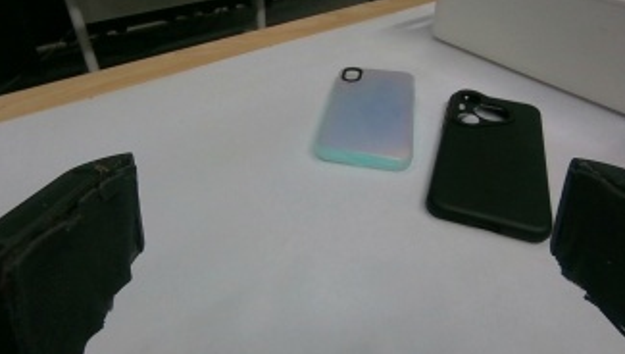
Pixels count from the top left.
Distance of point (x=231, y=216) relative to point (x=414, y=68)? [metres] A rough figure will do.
0.27 metres.
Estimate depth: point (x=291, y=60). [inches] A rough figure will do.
18 inches.
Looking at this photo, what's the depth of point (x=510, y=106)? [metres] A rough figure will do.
0.36 metres.
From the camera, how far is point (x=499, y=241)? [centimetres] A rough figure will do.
26 centimetres.
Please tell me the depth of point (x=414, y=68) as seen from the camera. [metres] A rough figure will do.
0.44 metres.
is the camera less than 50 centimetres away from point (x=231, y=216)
Yes.
